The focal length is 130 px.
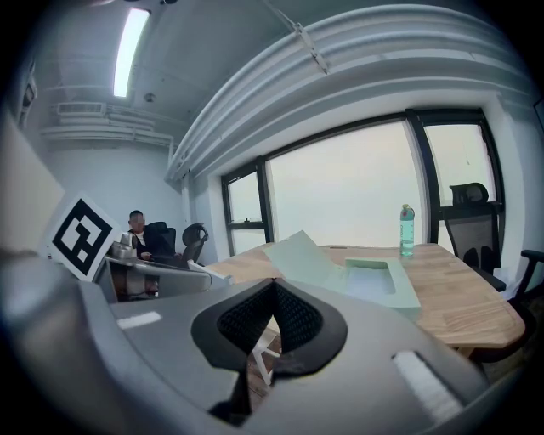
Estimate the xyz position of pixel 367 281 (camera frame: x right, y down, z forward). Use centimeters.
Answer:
(34.8, 24.7, 38.0)

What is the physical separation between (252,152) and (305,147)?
626mm

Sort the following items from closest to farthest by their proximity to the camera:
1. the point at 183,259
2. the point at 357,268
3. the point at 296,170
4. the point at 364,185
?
the point at 357,268, the point at 183,259, the point at 364,185, the point at 296,170

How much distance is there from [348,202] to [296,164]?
2.265 ft

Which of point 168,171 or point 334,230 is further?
point 168,171

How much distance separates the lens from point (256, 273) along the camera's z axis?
0.632m

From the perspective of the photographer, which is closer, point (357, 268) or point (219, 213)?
point (357, 268)

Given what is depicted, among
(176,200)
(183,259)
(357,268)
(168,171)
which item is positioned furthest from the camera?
(176,200)

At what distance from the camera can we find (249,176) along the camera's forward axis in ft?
5.887

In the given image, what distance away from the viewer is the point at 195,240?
0.884m

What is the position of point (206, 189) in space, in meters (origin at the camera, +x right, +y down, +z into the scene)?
(-1.145, -0.444, 1.996)

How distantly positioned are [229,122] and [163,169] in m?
2.051

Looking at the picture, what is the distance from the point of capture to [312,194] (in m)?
1.286

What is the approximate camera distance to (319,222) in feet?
4.162

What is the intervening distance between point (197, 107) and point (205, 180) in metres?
1.441

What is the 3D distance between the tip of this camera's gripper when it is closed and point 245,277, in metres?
0.564

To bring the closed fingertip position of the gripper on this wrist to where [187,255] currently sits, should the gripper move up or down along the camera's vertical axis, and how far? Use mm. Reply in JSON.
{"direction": "down", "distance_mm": 209}

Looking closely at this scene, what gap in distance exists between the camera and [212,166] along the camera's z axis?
184.6 cm

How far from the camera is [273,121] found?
1.083 meters

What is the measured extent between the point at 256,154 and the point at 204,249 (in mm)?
1930

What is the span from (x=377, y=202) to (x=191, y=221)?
2.847 metres

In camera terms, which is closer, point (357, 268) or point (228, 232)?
point (357, 268)

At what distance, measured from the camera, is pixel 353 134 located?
37.94 inches

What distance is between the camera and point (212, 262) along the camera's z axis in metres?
2.074

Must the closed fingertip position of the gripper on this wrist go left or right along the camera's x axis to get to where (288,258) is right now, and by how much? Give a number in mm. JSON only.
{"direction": "right", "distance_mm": 61}

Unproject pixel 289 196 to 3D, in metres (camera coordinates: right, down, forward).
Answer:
(0.181, -0.215, 1.460)

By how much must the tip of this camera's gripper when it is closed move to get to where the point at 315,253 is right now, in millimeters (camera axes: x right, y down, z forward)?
(201, 125, 455)
